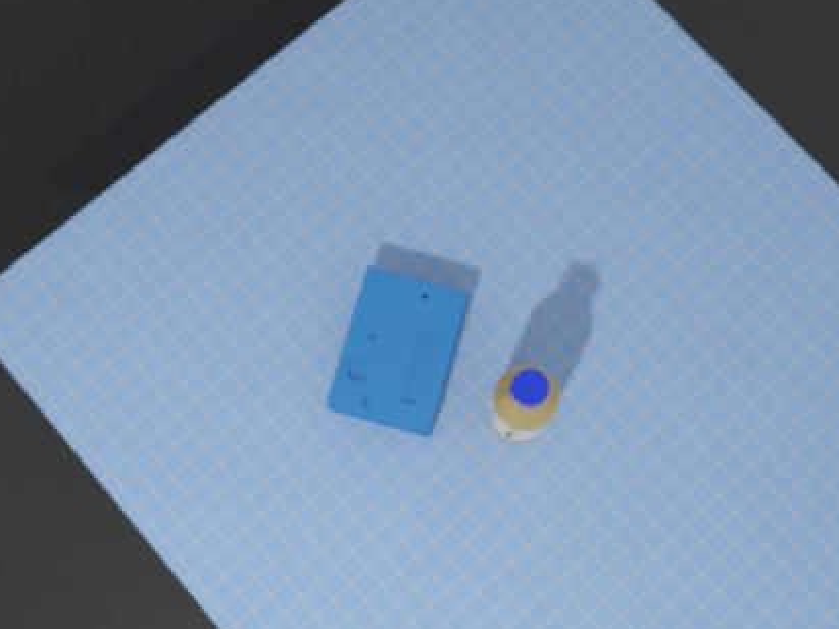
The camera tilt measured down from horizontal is 77 degrees.
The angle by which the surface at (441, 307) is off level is 0 degrees.
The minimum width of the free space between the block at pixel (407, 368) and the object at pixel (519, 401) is 2 inches.
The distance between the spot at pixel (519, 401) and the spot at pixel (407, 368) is 6 inches.
